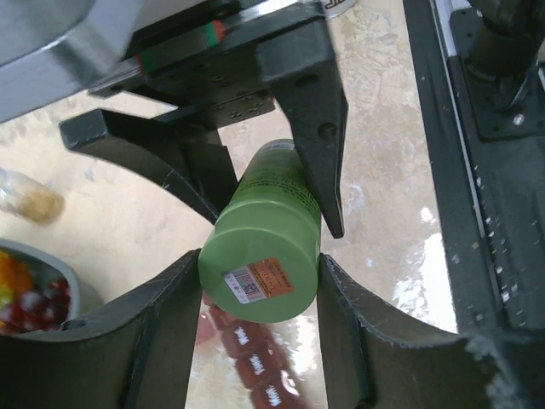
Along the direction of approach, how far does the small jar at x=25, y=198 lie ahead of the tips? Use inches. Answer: Approx. 8.1 in.
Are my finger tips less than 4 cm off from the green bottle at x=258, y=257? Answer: Yes.
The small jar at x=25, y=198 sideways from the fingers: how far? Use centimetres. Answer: Maybe 30.8 cm to the left.
